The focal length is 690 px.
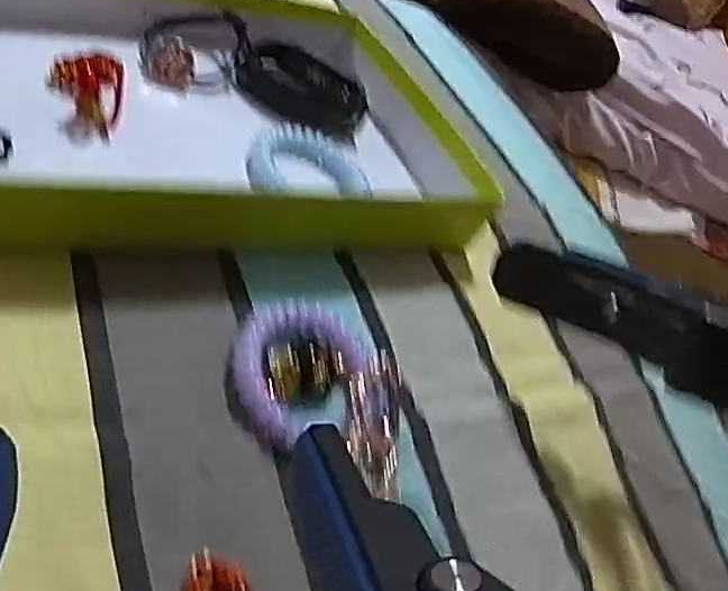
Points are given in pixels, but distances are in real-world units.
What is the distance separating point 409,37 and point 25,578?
1.445ft

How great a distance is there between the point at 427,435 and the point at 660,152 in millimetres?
743

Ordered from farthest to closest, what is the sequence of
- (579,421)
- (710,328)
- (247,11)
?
(247,11) → (579,421) → (710,328)

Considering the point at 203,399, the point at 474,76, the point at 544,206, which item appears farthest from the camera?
the point at 474,76

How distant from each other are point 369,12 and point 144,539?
418mm

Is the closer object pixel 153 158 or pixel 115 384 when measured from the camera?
pixel 115 384

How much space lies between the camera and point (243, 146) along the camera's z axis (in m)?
0.28

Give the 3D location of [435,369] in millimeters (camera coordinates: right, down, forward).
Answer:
(27, 27, 253)

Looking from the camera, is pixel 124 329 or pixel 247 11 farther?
pixel 247 11

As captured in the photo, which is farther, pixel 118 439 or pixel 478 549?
pixel 478 549

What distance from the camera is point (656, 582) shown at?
0.788 feet

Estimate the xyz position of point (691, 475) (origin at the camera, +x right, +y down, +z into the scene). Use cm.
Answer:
(16.1, 8.3, 29.6)

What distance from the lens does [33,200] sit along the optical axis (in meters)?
0.17

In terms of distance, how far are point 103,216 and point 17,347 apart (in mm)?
48

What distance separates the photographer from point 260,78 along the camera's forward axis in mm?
305

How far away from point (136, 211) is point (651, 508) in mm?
234

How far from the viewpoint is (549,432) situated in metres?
0.26

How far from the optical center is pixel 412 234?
0.28 metres

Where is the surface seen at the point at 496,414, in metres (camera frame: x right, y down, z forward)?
(0.051, 0.043, 0.253)

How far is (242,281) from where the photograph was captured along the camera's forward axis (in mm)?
232

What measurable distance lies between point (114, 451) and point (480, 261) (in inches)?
7.80

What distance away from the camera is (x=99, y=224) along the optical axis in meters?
0.20

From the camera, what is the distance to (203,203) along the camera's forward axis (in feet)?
0.68
